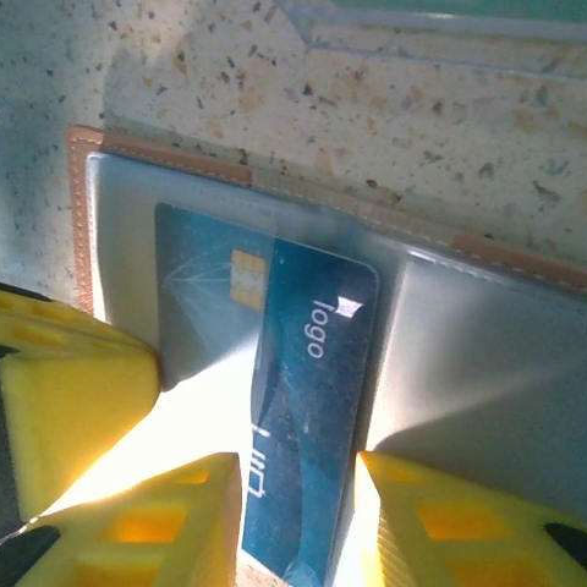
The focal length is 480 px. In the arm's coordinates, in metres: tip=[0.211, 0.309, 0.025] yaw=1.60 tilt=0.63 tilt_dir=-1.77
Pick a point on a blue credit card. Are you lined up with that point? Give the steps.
Blue credit card: pixel (313, 368)
Spot straight below the gripper: (328, 446)
Offset right in the picture ≈ -0.005 m
Offset up in the picture ≈ 0.017 m
Picture right, in the arm's axes = (cos(yaw), sin(yaw)) = (cos(1.60), sin(1.60)) = (-0.029, 1.000)
Picture up, in the arm's axes = (-sin(yaw), cos(yaw)) = (-1.000, -0.029)
Move = offset right · picture right + offset up · picture up = -0.005 · (-0.029, 1.000) + 0.017 · (-1.000, -0.029) = (-0.017, -0.005) m
New position = tip + move = (0.211, 0.309) + (-0.017, -0.005) = (0.194, 0.304) m
Length of the move = √((-0.017)² + (-0.005)²) = 0.018 m
Lined up (within 0.02 m)? 0.018 < 0.02, so yes
